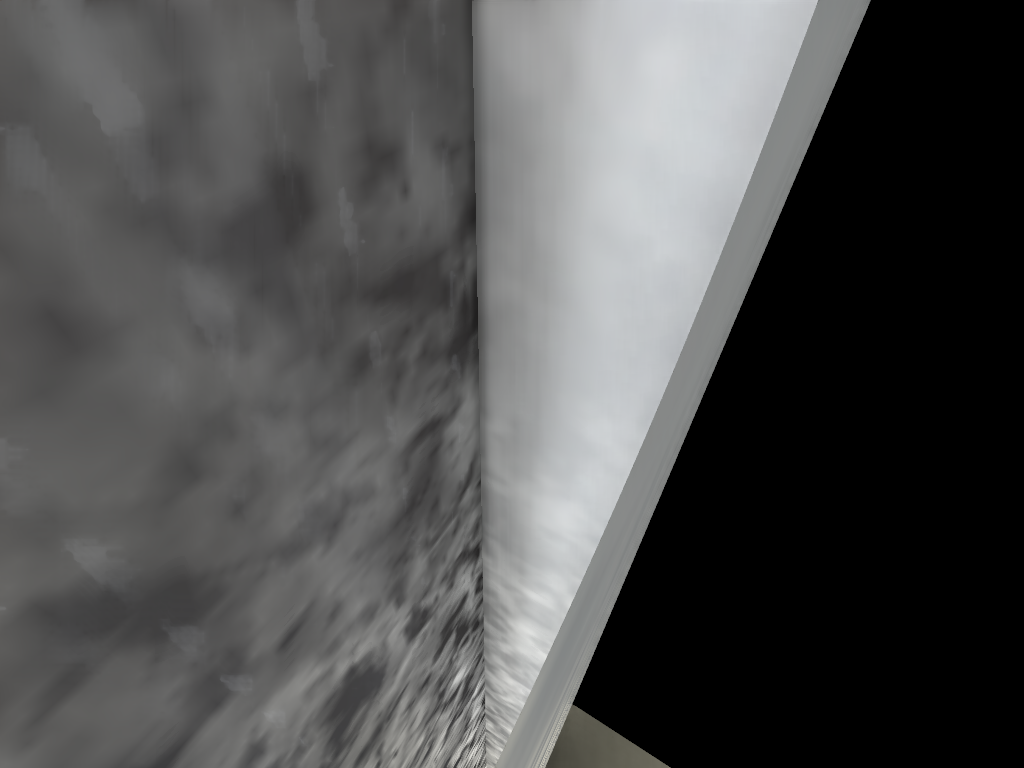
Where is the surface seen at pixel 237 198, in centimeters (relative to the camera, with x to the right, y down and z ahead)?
(-5.8, -3.9, 10.7)

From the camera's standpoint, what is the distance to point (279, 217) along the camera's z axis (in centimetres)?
11.8

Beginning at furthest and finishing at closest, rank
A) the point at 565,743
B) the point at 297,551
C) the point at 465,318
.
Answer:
the point at 565,743, the point at 465,318, the point at 297,551

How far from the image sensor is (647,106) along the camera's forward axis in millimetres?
140

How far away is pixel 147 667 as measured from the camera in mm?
134

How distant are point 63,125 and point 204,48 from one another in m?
0.028

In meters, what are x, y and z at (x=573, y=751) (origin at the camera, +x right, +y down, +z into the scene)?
(0.130, 0.774, 1.063)

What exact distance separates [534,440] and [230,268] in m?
0.175

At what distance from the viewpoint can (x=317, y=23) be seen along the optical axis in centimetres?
10.8

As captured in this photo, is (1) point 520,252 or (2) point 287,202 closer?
(2) point 287,202

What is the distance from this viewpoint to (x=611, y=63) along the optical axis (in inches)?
5.44

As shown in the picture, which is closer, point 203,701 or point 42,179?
point 42,179

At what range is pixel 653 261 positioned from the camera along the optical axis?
0.548 feet

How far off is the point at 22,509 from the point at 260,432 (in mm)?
51

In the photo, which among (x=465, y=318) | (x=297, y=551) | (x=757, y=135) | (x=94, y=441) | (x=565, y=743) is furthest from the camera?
(x=565, y=743)

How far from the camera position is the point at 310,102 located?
0.114 m

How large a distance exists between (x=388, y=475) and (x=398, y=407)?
0.033 metres

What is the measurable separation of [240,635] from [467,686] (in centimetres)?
43.0

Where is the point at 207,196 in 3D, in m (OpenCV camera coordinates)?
(-0.061, -0.038, 0.101)

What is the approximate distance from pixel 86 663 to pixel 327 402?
0.083 m

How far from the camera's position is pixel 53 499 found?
97 millimetres

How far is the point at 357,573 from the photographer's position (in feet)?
0.715

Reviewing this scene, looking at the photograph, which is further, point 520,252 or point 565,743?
point 565,743
